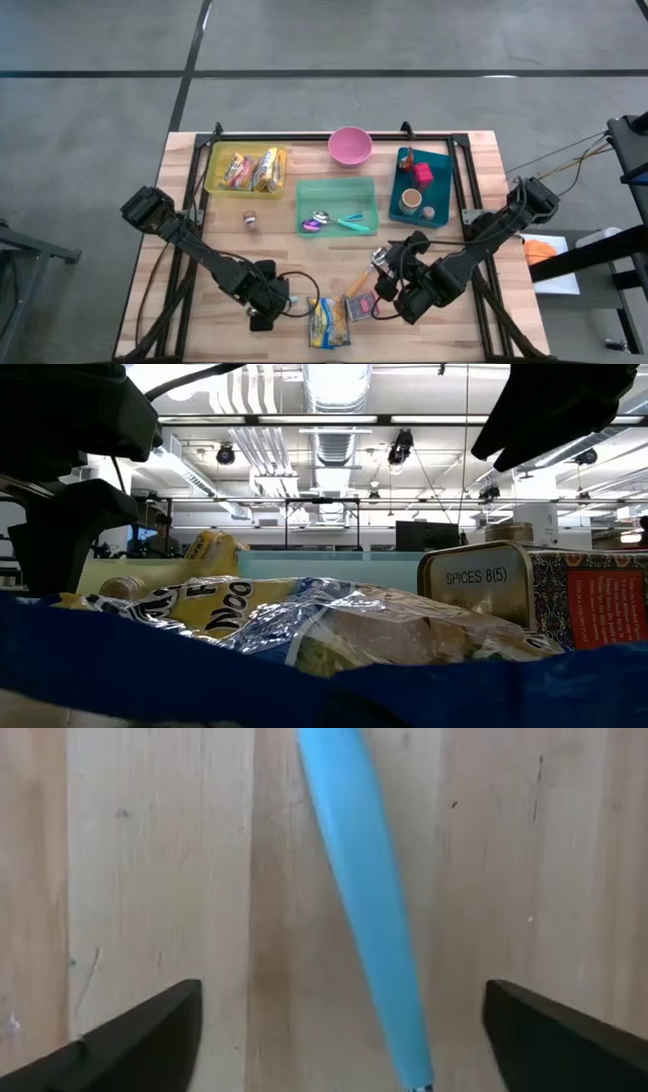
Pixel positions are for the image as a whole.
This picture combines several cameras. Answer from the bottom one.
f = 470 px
How much lateral travel brings the tool tip in line with the blue-handled utensil at (371, 926)? Report lengths in mm.

5 to the right

To center the gripper's aim on the blue-handled utensil at (371, 926), which vertical direction in the camera picture?

up

